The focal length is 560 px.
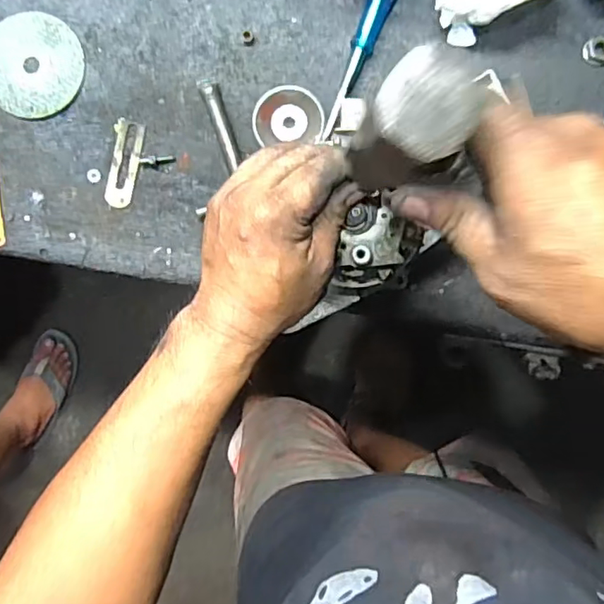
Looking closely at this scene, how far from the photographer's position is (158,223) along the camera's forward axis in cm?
53.7

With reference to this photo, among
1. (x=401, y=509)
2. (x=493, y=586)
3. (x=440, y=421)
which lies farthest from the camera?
(x=440, y=421)

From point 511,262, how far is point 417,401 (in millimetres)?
989

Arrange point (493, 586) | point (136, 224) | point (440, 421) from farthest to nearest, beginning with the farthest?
1. point (440, 421)
2. point (136, 224)
3. point (493, 586)

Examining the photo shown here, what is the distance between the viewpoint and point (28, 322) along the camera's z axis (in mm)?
1366

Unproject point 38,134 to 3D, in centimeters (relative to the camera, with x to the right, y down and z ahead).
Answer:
(-26.1, -16.8, 52.4)

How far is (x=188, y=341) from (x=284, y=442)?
401mm

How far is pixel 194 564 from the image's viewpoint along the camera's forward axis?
144.8 centimetres

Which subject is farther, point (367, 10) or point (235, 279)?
point (367, 10)

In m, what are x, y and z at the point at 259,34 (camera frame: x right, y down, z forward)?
(-0.042, -0.260, 0.505)

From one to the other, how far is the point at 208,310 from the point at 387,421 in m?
0.951

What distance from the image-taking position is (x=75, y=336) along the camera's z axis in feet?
4.571

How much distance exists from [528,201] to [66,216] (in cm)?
45.2

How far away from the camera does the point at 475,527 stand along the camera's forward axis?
1.329ft

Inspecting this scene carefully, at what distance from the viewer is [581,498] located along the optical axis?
1.303 metres

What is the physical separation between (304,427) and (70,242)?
1.332ft

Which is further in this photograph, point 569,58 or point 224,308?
point 569,58

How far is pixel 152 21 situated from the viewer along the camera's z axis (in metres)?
0.505

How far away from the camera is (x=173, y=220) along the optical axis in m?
0.537

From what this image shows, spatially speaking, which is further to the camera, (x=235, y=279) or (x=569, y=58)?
(x=569, y=58)

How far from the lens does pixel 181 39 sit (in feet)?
1.663

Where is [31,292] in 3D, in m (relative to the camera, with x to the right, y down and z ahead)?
(-0.671, -0.034, 1.361)

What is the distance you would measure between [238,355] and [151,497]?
9.6 centimetres
